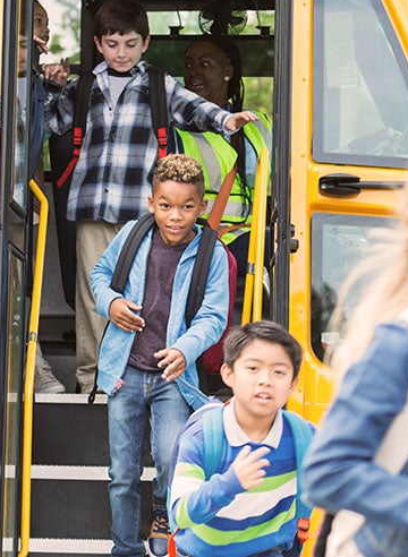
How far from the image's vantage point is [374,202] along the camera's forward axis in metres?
4.93

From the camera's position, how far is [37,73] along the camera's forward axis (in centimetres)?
573

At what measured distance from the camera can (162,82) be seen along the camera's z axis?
5.89 meters

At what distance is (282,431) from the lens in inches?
159

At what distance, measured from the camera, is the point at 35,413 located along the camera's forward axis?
5489 mm

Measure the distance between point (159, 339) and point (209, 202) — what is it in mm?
969

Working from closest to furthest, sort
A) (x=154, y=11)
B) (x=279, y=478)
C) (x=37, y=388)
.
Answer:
(x=279, y=478) → (x=37, y=388) → (x=154, y=11)

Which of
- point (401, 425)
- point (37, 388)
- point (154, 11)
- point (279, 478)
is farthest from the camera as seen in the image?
point (154, 11)

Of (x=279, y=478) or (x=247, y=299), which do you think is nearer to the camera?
(x=279, y=478)

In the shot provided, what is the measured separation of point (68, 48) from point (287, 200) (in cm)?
319

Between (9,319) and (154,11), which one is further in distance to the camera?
(154,11)

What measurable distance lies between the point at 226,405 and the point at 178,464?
0.74 ft

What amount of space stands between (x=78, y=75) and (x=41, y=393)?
131cm

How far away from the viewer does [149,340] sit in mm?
5237

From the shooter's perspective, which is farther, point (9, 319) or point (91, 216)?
point (91, 216)

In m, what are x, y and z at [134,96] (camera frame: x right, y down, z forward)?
(-0.26, -0.69, 5.90)

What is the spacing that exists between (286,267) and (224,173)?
1259 millimetres

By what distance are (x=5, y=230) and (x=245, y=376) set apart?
4.07 feet

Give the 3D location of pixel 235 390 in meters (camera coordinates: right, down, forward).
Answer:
(0.08, 0.28, 3.97)

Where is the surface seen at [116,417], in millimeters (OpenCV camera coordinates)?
(-288, 456, 5147)

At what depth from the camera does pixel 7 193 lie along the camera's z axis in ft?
15.9

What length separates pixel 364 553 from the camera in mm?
2448

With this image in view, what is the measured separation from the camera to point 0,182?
4.83m
